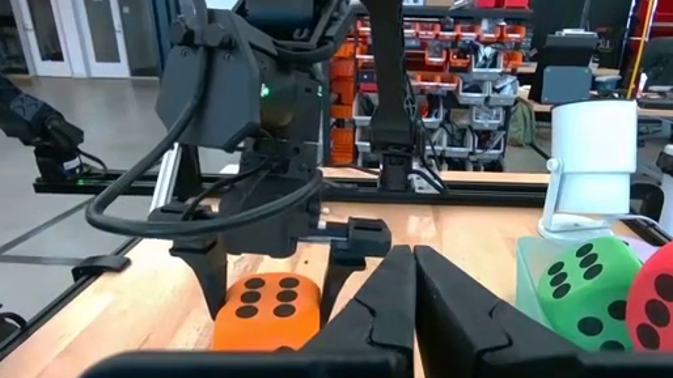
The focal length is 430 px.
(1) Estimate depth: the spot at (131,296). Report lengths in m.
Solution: The camera is 0.482 metres from the spot at (131,296).
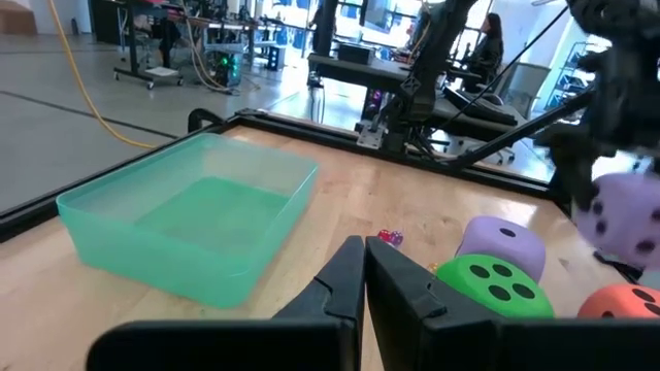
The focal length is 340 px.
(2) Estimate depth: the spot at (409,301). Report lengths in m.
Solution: The camera is 0.065 metres from the spot at (409,301).
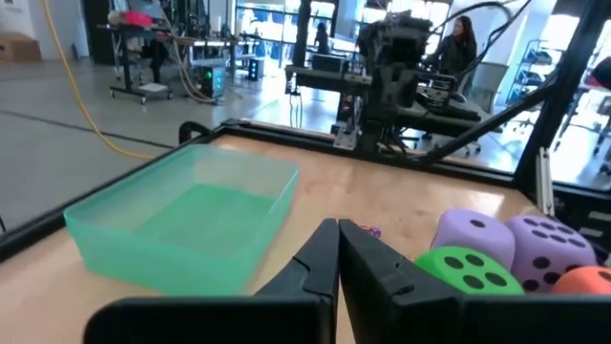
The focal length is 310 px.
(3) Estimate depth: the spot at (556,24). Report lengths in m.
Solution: The camera is 3.638 metres from the spot at (556,24).
